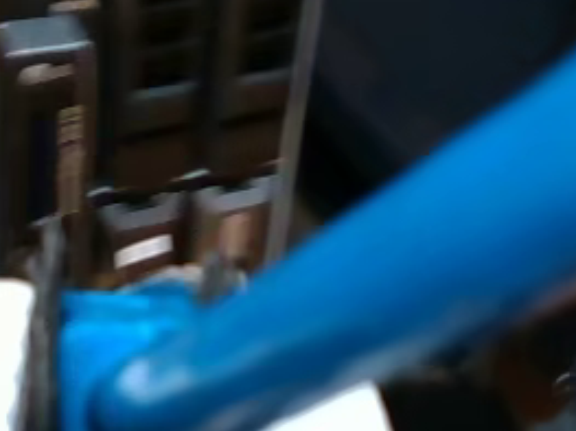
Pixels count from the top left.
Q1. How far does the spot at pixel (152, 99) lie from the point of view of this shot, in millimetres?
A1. 342

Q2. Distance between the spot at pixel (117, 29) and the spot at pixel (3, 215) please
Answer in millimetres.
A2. 54

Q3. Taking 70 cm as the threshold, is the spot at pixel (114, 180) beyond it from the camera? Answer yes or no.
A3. no

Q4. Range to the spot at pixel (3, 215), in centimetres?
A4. 33.4

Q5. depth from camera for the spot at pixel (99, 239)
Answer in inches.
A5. 14.0

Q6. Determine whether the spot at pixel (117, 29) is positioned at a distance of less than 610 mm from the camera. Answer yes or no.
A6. yes

